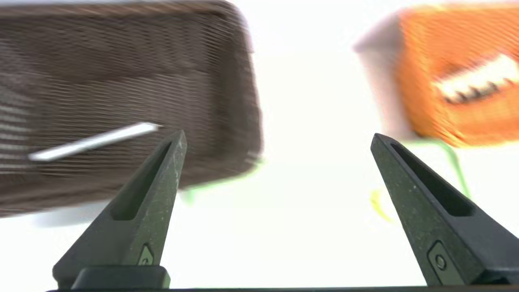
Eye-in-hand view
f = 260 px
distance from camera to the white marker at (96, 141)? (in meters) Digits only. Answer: 0.320
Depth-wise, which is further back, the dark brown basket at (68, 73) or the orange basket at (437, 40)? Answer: orange basket
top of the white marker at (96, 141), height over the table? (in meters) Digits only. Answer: 0.015
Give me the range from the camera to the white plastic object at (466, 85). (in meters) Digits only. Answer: 0.367
